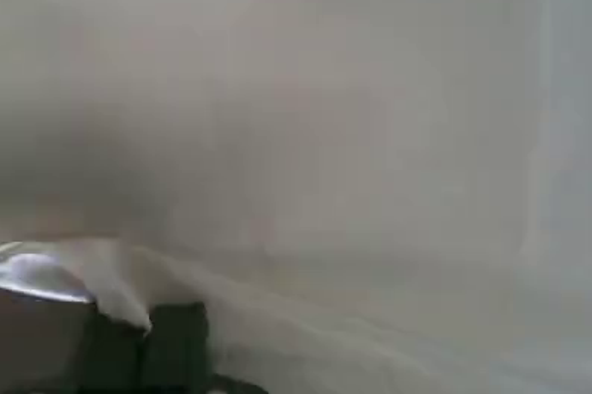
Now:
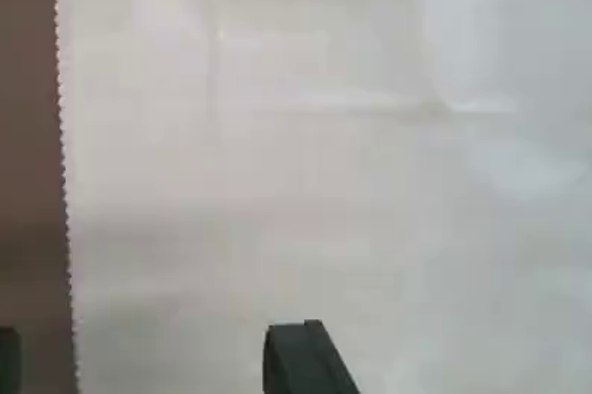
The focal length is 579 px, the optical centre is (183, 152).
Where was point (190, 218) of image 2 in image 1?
out of view
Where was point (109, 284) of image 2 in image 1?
out of view
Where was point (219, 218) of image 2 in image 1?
out of view
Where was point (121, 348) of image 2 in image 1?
[4, 238]
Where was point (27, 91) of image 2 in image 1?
out of view
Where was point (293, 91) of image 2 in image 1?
out of view
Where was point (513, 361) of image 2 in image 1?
out of view
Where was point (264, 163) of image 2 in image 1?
out of view
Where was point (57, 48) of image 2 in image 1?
out of view
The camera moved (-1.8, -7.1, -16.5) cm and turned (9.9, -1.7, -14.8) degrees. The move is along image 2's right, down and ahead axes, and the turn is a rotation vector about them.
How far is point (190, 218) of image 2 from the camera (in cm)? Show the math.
Match in image 1: out of view, so can't triangulate
Depth ~ 31.8 cm
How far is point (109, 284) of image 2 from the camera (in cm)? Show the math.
Match in image 1: out of view, so can't triangulate
Depth ~ 31.6 cm
